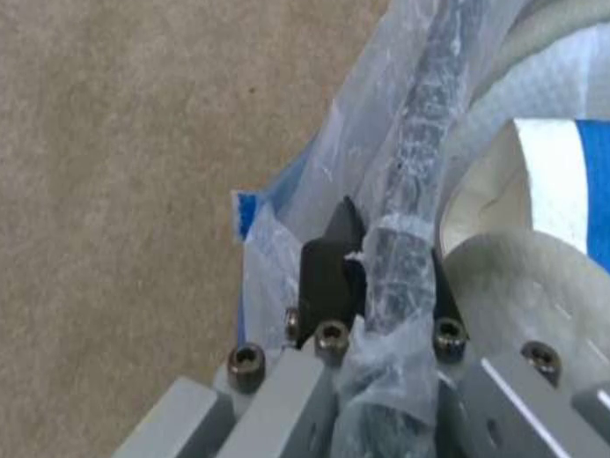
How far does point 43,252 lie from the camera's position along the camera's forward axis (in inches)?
15.51

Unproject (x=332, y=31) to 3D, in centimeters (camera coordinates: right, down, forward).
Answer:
(3.4, -18.3, 53.3)

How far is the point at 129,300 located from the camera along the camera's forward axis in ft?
1.274

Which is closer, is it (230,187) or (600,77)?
(600,77)

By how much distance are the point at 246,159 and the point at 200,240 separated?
0.082 meters

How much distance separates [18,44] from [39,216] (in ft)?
0.535

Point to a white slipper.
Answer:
(569,82)

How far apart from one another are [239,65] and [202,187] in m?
0.127

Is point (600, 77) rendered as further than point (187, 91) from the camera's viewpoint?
No

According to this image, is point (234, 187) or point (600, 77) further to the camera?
point (234, 187)

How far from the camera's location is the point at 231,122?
18.41 inches

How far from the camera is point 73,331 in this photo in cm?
37.3

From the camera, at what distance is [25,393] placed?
0.353 m

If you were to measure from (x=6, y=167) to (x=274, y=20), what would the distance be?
12.07 inches

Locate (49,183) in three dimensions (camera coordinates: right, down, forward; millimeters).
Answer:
(-241, -32, 417)

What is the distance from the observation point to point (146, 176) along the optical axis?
0.434 metres

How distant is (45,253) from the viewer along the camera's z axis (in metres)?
0.393

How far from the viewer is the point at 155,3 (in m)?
0.515
